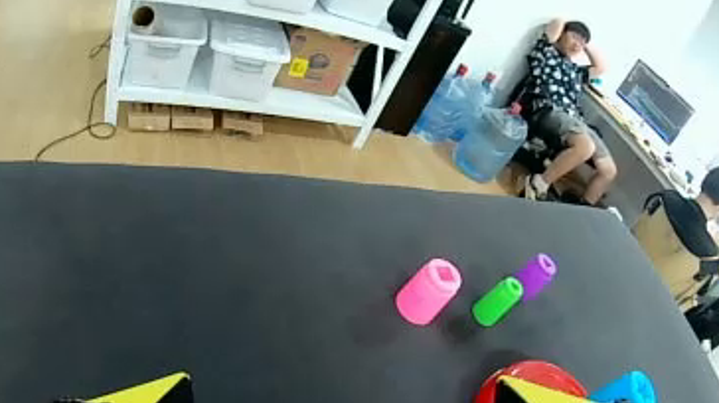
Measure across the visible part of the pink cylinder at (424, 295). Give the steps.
Real size ~ 6.4 cm
Endpoints: (403, 317), (454, 266)
Size in pixels = sqrt((454 - 403)**2 + (317 - 266)**2) = 72 px
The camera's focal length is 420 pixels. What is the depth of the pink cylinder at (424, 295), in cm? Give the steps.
Distance = focal length * real size / size in pixels = 420 * 6.4 / 72 = 37.3 cm
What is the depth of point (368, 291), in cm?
37.9
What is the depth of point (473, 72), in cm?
226.4
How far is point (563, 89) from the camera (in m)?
2.054
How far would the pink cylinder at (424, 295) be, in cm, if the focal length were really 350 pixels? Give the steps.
Distance = focal length * real size / size in pixels = 350 * 6.4 / 72 = 31.1 cm
